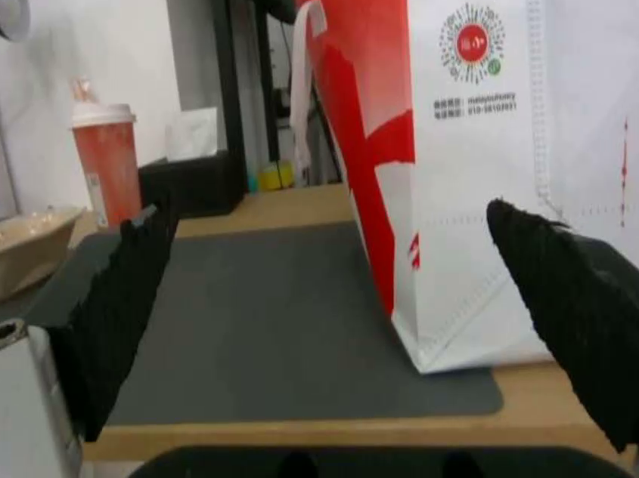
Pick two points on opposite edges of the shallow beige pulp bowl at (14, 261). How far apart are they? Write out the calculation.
Physical size ≈ 12.0 cm
Opposite edges: (1, 220), (23, 289)
Size in the image = √((23 - 1)² + (289 - 220)²) = 72 px
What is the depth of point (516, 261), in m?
0.107
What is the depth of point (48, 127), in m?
1.005
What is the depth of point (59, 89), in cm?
98.5
